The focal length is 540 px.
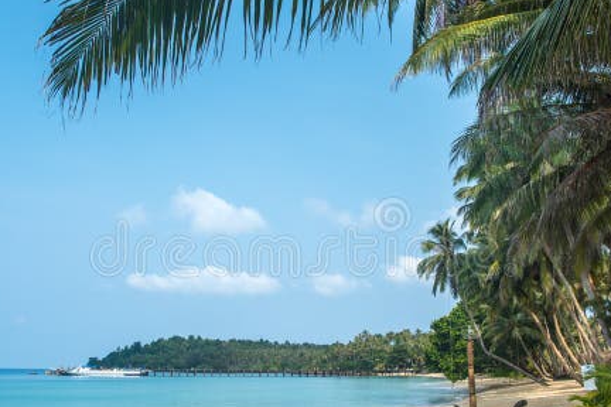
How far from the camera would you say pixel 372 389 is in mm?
52841

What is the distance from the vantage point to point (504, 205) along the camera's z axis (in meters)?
19.6

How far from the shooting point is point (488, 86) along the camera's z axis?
14.4 ft

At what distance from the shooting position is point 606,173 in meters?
10.8

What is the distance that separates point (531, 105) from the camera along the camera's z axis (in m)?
10.7

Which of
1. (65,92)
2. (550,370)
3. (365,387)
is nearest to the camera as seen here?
(65,92)

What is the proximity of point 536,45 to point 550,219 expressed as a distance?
30.3ft

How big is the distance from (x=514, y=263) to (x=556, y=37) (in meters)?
18.0

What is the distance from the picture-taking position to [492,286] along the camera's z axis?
2832 cm

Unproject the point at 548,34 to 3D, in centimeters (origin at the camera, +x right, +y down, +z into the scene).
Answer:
(156, -107, 352)

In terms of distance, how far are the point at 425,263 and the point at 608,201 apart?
2829 centimetres

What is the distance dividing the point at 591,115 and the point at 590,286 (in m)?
11.6

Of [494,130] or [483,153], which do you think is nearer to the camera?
[494,130]

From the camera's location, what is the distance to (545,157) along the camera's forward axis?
10974 millimetres

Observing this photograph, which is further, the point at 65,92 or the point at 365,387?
the point at 365,387

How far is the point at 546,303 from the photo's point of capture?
97.0 ft

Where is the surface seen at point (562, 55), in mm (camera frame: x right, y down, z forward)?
(1971, -1122, 4198)

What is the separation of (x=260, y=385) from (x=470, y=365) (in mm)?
67980

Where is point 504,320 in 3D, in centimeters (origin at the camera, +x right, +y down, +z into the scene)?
(1215, 720, 3239)

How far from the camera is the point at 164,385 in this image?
75.0 m

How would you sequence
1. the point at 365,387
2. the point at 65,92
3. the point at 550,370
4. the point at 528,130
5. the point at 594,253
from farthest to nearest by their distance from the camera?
the point at 365,387
the point at 550,370
the point at 594,253
the point at 528,130
the point at 65,92

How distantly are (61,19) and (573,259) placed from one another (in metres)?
16.9
